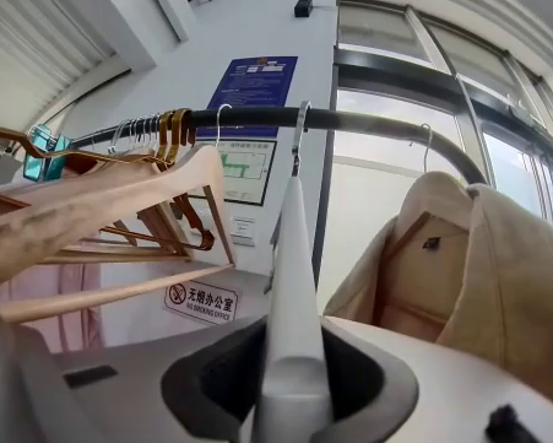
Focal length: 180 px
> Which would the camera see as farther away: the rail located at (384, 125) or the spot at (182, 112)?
The spot at (182, 112).
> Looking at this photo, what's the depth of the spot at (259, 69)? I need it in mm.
653 mm.
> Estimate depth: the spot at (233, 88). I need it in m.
0.642 m.
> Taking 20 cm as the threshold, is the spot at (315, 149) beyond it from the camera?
Yes.
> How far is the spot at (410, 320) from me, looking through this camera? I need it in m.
0.159 m.
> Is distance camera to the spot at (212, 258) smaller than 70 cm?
Yes.
